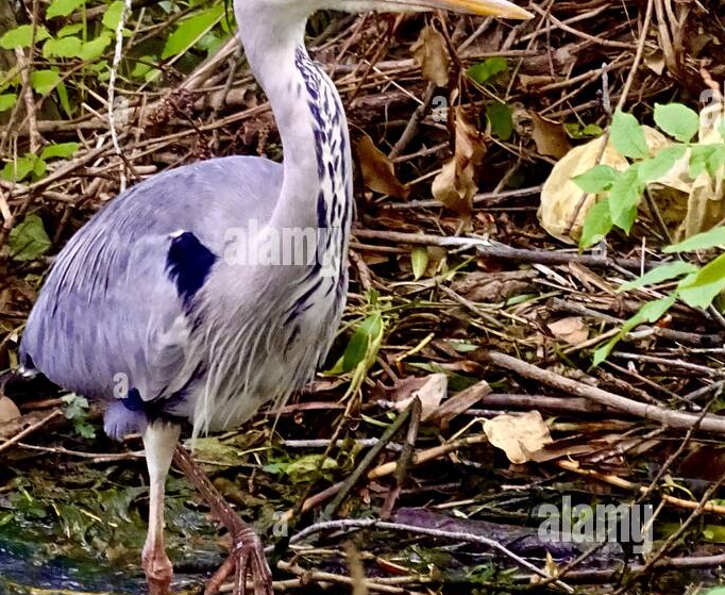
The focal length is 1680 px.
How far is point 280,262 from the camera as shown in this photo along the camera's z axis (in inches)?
166

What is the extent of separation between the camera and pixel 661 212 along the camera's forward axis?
506 centimetres

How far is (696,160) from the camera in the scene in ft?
8.69

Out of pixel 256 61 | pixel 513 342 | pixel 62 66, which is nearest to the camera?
pixel 256 61

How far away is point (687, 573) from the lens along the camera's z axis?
14.3ft

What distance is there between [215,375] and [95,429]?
918mm

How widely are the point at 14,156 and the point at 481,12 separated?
195cm

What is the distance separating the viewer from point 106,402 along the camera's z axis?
459 centimetres

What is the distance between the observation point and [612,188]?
107 inches

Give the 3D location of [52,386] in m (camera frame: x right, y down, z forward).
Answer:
(-0.99, 0.29, 5.31)

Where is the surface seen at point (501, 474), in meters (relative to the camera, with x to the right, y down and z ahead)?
(0.39, 0.50, 4.81)

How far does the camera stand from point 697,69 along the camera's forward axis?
5.32 m

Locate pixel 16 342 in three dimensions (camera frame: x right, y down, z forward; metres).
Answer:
(-1.08, 0.14, 5.20)

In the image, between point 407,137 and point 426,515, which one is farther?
point 407,137

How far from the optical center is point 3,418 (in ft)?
16.6

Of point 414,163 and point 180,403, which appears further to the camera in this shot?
point 414,163

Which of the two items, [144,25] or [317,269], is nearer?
[317,269]

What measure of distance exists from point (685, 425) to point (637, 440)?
15 cm

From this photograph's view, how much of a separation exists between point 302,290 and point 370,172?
1223 mm

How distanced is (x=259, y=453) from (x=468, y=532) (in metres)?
0.82

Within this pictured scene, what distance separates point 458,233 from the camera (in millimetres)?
5365

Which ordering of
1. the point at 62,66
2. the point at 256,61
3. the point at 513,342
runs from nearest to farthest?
the point at 256,61 → the point at 513,342 → the point at 62,66

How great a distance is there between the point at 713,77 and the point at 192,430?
2.13 metres
